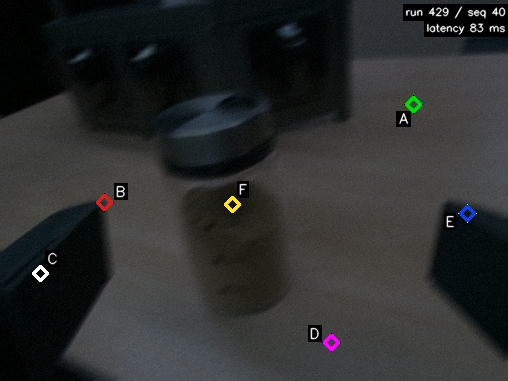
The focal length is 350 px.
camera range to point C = 6.3 cm
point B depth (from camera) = 31.0 cm
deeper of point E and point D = point D
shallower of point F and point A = point F
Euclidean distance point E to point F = 9.1 cm
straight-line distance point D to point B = 23.4 cm
